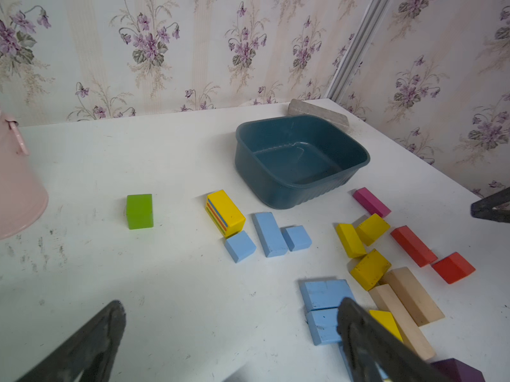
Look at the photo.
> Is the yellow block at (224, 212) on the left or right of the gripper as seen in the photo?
left
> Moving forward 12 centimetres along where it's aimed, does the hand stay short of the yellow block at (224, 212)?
yes
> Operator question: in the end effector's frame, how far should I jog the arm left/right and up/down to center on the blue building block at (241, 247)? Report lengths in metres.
right: 0.01 metres and down: 0.10 metres
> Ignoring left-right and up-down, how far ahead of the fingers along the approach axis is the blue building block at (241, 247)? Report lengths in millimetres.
~150 millimetres
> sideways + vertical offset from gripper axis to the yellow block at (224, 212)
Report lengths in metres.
left: 0.01 metres and down: 0.07 metres
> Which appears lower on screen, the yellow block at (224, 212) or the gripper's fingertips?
the gripper's fingertips
